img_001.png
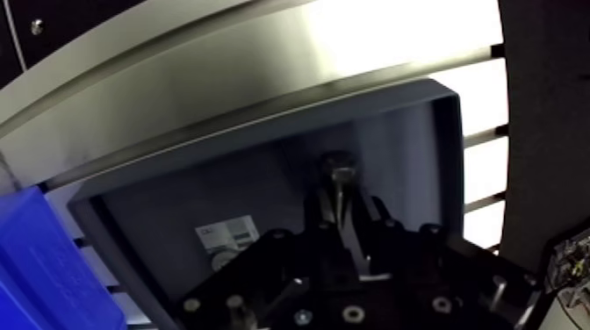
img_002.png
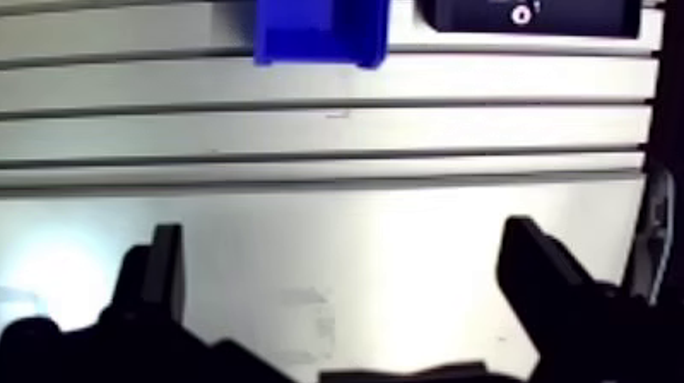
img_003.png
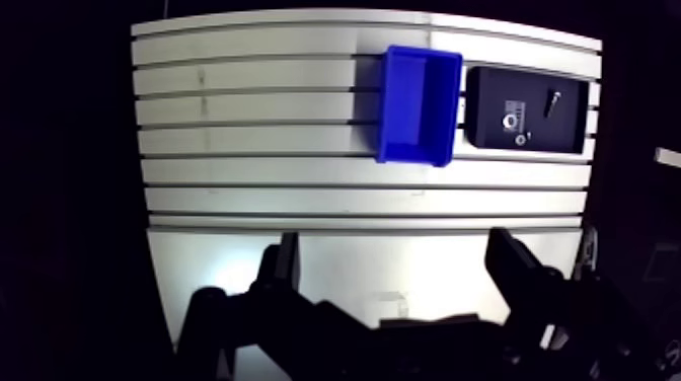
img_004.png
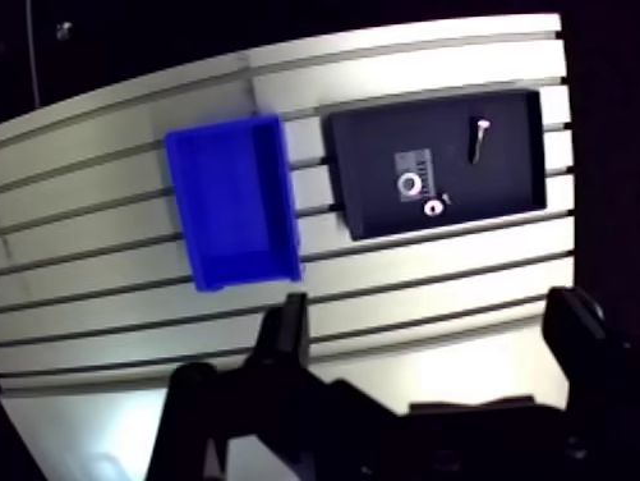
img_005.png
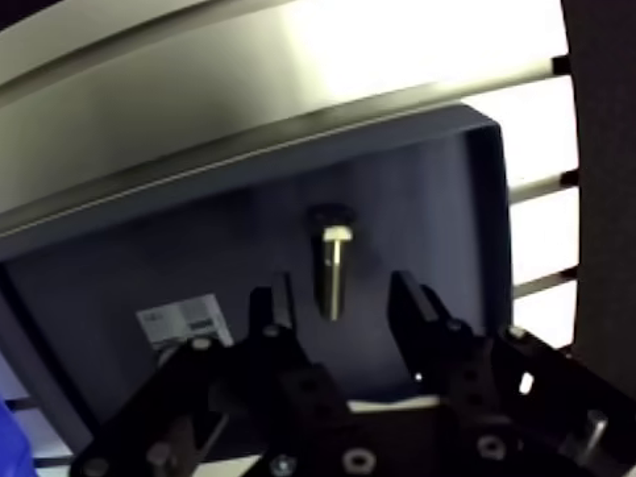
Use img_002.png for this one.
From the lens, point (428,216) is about 639 mm away.
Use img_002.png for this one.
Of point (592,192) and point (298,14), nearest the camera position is point (298,14).
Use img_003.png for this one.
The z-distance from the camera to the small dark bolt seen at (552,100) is 545 mm.
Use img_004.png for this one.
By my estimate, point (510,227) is 514 mm from the camera.
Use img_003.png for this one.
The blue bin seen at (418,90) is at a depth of 559 mm.
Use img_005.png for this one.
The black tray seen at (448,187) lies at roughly 191 mm from the camera.
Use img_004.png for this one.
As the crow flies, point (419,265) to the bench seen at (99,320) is 384 mm.
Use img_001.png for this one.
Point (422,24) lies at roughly 147 mm from the camera.
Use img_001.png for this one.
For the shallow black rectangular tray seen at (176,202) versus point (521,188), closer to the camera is the shallow black rectangular tray seen at (176,202).
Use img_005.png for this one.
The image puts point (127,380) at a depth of 218 mm.
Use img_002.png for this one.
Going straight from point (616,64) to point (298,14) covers 322 mm.
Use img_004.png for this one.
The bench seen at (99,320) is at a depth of 547 mm.
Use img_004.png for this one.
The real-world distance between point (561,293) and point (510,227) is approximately 384 mm.
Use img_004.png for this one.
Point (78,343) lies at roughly 559 mm from the camera.
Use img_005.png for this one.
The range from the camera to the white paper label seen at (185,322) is 206 mm.
